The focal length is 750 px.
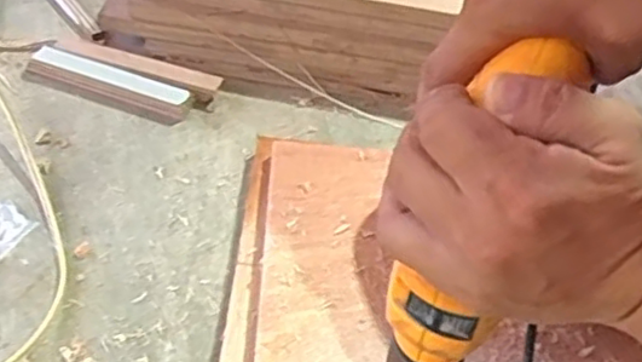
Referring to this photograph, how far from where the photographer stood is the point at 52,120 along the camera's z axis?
71.2 cm

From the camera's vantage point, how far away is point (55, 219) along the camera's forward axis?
62.0cm

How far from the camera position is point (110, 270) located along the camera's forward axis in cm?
60.1

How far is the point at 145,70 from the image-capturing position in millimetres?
758

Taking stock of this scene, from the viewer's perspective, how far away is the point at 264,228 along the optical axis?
619 millimetres

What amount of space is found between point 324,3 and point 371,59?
0.252ft

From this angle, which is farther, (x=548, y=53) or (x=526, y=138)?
(x=548, y=53)

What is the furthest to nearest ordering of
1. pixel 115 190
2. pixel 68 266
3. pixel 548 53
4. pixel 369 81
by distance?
pixel 369 81 > pixel 115 190 > pixel 68 266 > pixel 548 53

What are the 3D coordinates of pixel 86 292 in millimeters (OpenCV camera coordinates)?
(-185, 87, 585)

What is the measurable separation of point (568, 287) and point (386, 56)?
0.519 meters

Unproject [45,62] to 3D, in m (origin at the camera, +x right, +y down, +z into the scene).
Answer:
(-0.280, -0.120, 0.755)

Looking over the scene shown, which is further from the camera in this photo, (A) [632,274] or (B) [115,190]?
(B) [115,190]

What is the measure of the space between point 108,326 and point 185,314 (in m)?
0.059

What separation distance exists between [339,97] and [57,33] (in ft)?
1.034

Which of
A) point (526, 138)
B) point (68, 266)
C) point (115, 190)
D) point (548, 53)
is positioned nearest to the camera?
point (526, 138)

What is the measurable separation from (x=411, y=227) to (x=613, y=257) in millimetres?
78

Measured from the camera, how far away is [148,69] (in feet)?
2.498

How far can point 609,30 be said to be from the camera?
296mm

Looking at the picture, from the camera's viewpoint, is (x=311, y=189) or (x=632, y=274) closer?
(x=632, y=274)

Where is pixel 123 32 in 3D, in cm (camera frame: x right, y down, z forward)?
(-20.9, -15.7, 78.8)

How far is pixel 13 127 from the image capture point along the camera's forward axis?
0.695 metres

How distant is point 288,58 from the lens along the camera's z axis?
786mm

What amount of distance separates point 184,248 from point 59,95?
233 millimetres
